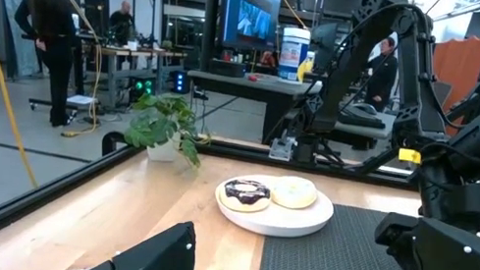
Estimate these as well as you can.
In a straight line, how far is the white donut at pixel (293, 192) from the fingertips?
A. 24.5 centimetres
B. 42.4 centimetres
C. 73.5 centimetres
B
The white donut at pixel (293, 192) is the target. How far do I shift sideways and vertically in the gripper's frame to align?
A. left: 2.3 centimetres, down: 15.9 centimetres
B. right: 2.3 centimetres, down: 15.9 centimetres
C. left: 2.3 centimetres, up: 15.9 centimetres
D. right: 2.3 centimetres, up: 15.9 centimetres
B
